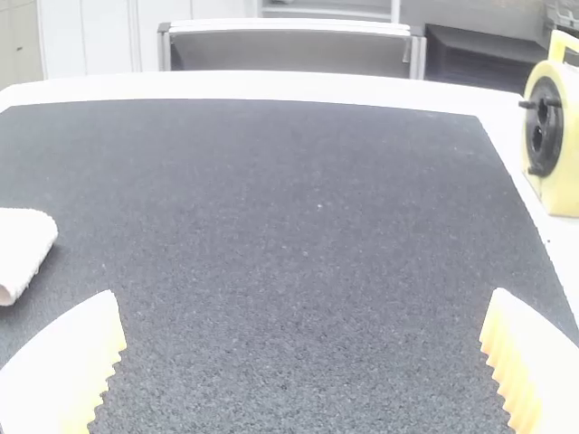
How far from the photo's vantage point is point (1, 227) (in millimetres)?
424

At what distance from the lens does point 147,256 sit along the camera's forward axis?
456 millimetres

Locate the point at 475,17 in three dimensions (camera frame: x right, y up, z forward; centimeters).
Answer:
(151.8, 176.6, 362.4)

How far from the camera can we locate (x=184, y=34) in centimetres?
140.1

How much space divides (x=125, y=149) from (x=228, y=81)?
1.283 feet

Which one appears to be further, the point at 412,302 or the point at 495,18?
the point at 495,18

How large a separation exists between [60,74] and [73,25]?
19.75 inches

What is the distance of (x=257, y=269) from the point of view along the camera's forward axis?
0.442m

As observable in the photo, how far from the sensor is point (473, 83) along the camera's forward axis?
9.568 ft

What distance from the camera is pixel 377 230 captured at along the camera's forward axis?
1.647ft

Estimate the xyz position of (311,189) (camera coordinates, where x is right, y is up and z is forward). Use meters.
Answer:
(0.018, 0.042, 0.572)

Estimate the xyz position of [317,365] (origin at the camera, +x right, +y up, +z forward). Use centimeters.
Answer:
(1.5, -9.9, 34.5)

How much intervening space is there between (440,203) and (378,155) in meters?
0.143

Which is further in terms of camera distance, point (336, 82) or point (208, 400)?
point (336, 82)

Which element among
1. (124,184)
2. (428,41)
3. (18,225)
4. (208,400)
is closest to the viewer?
(208,400)

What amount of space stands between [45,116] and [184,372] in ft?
2.377

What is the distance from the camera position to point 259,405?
313mm

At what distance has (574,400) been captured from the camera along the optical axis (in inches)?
3.45

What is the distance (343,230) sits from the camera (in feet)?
1.644

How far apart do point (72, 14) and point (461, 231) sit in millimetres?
4098

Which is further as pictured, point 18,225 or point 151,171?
point 151,171

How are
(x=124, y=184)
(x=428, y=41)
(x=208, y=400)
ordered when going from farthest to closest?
(x=428, y=41) → (x=124, y=184) → (x=208, y=400)

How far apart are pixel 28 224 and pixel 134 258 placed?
120mm
